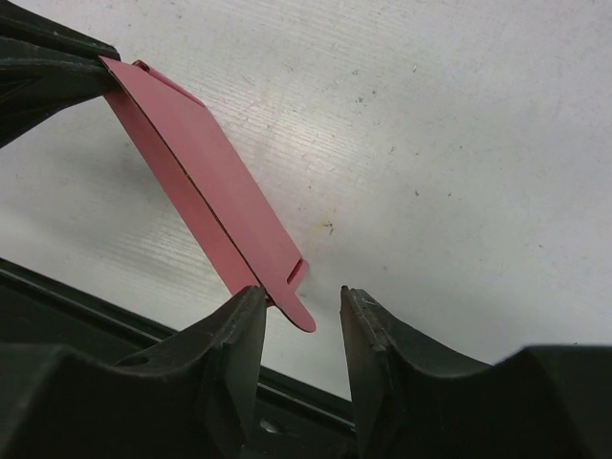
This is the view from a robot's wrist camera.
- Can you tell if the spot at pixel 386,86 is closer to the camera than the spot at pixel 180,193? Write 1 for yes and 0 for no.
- 0
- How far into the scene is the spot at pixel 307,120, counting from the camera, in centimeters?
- The depth of the spot at pixel 307,120 is 25cm.
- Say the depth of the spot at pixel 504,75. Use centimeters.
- The distance between the lens and the spot at pixel 504,75 is 24cm.
